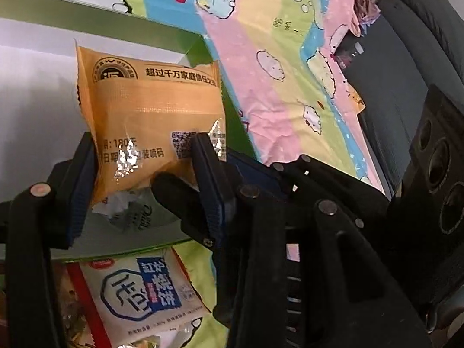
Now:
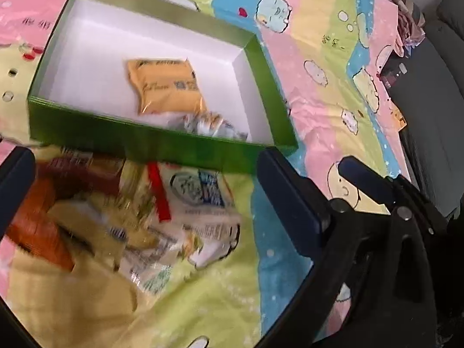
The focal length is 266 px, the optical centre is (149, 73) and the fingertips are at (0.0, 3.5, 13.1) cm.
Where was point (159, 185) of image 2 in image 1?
[86, 298]
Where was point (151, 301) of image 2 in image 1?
out of view
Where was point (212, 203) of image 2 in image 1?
[164, 306]
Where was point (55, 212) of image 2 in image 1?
out of view
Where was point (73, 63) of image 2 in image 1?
out of view
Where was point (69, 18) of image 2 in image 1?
out of view
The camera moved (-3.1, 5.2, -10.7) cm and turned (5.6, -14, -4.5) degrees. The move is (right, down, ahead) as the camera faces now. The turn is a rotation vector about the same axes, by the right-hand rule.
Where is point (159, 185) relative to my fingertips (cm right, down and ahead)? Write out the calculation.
In image 1: (86, 298)
Lens distortion: too large to triangulate
Depth ≈ 21.9 cm
Right of the camera ≈ 0.8 cm
Down from the camera ≈ 9.8 cm
From the fingertips = (right, down, depth) − fingertips = (0.8, 9.8, 21.9) − (0.0, 3.5, 13.1) = (0.8, 6.3, 8.8) cm
Would the fingertips close on that exact spot? no
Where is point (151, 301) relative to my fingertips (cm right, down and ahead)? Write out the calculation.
In image 1: out of view, so can't triangulate
Depth ≈ 15.7 cm
Right of the camera ≈ 0.1 cm
Down from the camera ≈ 18.5 cm
From the fingertips = (right, down, depth) − fingertips = (0.1, 18.5, 15.7) − (0.0, 3.5, 13.1) = (0.1, 15.0, 2.6) cm
Would the fingertips close on that exact spot? no
